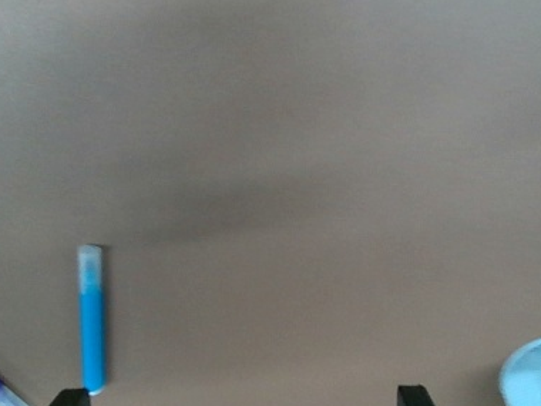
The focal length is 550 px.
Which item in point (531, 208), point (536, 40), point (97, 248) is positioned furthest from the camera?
point (97, 248)

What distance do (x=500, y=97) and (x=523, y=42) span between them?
3.3cm

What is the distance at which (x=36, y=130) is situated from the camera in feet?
1.21

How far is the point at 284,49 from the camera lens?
1.077ft

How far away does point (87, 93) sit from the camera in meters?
0.35

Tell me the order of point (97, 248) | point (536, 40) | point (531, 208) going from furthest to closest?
point (97, 248)
point (531, 208)
point (536, 40)

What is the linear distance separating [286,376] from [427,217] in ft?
0.56

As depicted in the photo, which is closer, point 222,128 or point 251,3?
point 251,3

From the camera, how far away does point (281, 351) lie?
0.42m

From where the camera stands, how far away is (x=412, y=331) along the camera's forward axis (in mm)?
400

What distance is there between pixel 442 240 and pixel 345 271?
69mm

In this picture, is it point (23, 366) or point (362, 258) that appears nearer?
point (362, 258)

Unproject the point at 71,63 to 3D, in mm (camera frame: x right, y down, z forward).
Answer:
(-125, -88, 348)

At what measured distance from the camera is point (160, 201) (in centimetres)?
38.0

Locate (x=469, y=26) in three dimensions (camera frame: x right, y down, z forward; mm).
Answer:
(113, -101, 311)

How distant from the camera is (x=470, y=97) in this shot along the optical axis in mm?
327

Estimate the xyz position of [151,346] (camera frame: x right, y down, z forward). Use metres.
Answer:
(-0.093, 0.113, 0.434)

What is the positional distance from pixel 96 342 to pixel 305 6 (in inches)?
11.42

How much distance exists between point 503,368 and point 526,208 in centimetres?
12.9

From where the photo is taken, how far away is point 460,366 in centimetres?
40.7

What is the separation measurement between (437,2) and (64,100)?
0.24m

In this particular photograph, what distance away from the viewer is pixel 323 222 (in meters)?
0.37

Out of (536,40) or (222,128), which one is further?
(222,128)
